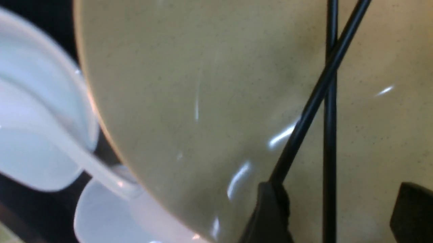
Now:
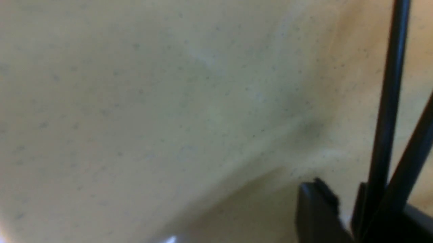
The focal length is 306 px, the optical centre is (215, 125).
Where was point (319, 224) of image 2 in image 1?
on the gripper
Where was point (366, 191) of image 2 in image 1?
on the gripper
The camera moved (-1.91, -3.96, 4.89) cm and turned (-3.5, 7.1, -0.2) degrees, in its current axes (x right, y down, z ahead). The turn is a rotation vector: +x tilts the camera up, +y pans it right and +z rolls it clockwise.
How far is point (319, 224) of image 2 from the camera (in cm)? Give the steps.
In image 1: it moves with the camera, so can't triangulate
Depth by eye ~ 9.6 cm
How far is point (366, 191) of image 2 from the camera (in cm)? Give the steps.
In image 1: it moves with the camera, so can't triangulate
Depth by eye ~ 10.9 cm
